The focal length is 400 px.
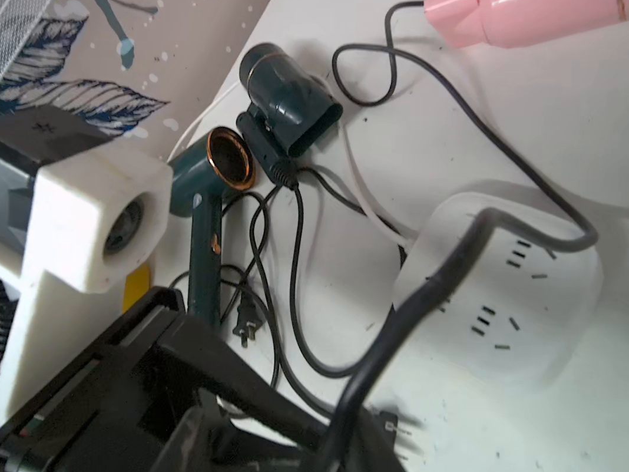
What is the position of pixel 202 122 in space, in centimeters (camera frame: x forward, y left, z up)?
(61.4, 18.1, 17.2)

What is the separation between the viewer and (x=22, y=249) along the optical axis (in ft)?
0.331

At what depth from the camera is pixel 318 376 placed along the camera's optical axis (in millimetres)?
330

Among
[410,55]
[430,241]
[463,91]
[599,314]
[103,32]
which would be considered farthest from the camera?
[103,32]

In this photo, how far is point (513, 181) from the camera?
29.4 cm

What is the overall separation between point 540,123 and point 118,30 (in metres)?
0.571

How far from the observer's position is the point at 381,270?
330mm

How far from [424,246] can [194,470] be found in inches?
8.96

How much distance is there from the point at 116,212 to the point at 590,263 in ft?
0.774

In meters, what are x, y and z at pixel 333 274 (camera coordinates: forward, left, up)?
(0.356, -0.015, -0.030)

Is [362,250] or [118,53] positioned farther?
[118,53]

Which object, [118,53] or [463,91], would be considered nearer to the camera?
[463,91]

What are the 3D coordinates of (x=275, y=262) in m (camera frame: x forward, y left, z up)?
(0.403, 0.041, -0.024)

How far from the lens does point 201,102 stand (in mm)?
677

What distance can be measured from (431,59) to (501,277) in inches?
8.61

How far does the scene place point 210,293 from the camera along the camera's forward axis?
16.02 inches

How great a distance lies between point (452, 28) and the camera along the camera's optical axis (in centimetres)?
32.4

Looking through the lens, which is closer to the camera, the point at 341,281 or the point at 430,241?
the point at 430,241

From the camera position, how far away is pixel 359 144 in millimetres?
393

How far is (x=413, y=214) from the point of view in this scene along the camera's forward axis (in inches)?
13.01

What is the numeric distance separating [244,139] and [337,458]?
0.410m

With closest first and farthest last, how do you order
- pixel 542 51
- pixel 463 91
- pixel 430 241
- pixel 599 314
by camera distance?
pixel 599 314 < pixel 430 241 < pixel 542 51 < pixel 463 91

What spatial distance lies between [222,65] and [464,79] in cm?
47.0
